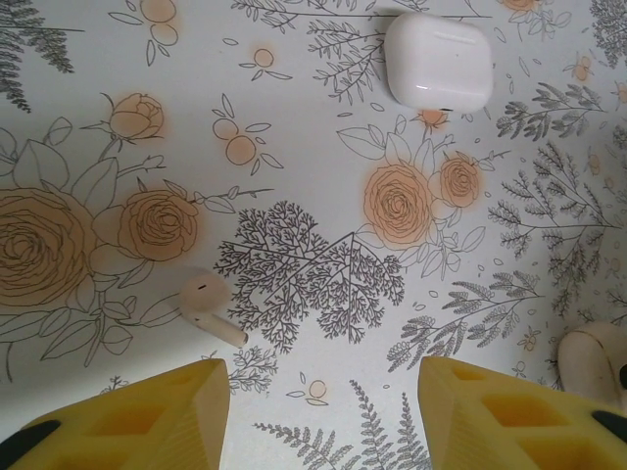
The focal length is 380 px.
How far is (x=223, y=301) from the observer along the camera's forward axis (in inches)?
5.38

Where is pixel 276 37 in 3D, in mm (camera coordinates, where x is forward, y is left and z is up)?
(164, 17, 86)

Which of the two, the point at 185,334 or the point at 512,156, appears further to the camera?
the point at 512,156

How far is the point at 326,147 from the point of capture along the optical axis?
0.17 m

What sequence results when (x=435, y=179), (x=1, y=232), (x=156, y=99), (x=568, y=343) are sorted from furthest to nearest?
1. (x=568, y=343)
2. (x=435, y=179)
3. (x=156, y=99)
4. (x=1, y=232)

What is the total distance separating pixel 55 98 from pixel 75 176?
2.8 centimetres

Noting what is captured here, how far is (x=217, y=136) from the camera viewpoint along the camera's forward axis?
0.15m

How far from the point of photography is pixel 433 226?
189 mm

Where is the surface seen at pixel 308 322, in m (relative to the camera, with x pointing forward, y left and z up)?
(0.158, 0.004, -0.036)

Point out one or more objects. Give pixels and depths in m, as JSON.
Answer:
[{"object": "floral table", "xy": [294, 147], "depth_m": 0.163}]

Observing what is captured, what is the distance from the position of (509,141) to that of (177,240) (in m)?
0.19

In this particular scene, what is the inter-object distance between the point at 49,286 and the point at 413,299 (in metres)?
0.14

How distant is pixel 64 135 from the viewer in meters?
0.13

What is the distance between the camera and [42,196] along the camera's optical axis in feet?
0.41

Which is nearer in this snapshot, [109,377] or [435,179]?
[109,377]

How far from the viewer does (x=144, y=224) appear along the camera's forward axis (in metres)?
0.14

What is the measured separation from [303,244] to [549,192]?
0.535 feet

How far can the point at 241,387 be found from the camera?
144mm
